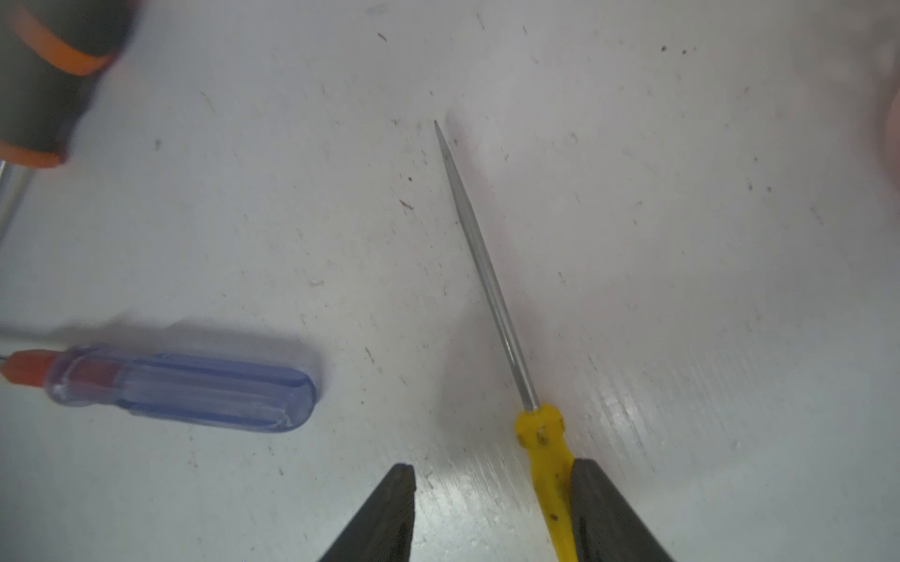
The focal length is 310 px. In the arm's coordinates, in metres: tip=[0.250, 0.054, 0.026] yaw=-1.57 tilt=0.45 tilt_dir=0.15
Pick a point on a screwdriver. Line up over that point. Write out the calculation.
Screwdriver: pixel (207, 391)
Where the gripper would land: (476, 447)
Offset right in the image: about -0.088 m
Offset up in the image: about 0.019 m
Image right, in the arm's axes = (cos(yaw), sin(yaw)) = (cos(-1.57), sin(-1.57)) = (0.001, -1.000)
Image up, in the arm's axes = (-sin(yaw), cos(yaw)) = (1.000, 0.001)
Move = offset right * image right + offset up * image up = -0.088 * (0.001, -1.000) + 0.019 * (1.000, 0.001) = (0.019, 0.088) m
Goal = tip + move = (0.250, 0.054) + (0.019, 0.088) = (0.269, 0.142) m
Length of the move = sqrt(0.019^2 + 0.088^2) = 0.090 m
Lined up before the move (within 0.02 m)? 0.090 >= 0.02, so no
